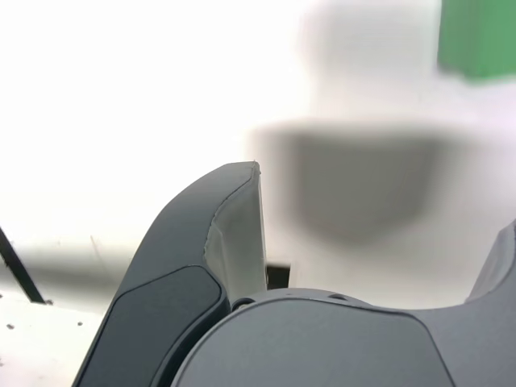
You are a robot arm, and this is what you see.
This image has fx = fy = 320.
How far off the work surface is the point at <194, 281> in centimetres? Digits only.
14.0

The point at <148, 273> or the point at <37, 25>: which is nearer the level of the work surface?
point at <37, 25>

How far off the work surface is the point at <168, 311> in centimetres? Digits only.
14.8

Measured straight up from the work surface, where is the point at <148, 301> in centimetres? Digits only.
14.6

